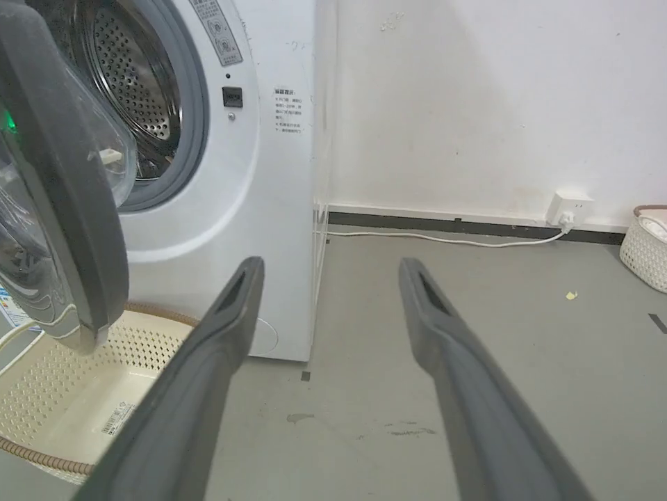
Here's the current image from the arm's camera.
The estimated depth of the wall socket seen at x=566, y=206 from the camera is 97.8 cm.
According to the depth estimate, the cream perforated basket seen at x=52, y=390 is 53.4 cm from the camera.
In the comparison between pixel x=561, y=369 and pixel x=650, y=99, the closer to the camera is pixel x=561, y=369.
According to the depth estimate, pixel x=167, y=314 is 55.6 cm from the camera.
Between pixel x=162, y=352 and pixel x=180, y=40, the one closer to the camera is pixel x=180, y=40.
